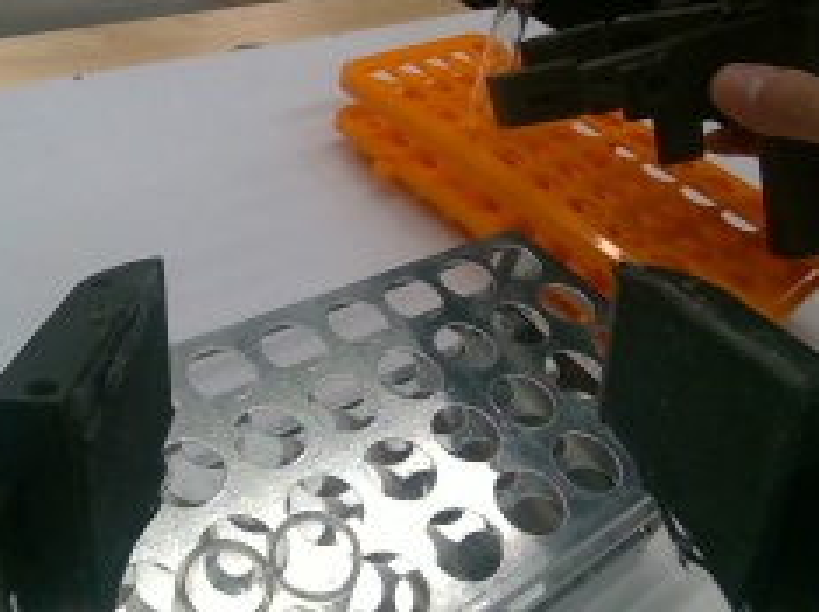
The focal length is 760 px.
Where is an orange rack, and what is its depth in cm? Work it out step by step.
Location: (565, 180)
Opposite edges: (347, 63), (790, 310)
Size in pixels = √((790 - 347)² + (310 - 63)²) = 507 px
Physical size ≈ 24.4 cm
Depth = focal length · physical size / size in pixels = 760 · 24.4 / 507 = 36.6 cm
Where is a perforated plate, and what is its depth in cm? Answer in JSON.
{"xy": [386, 407], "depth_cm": 20.2}
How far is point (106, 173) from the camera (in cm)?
38.6
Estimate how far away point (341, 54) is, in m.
0.54
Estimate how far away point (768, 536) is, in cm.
7.2
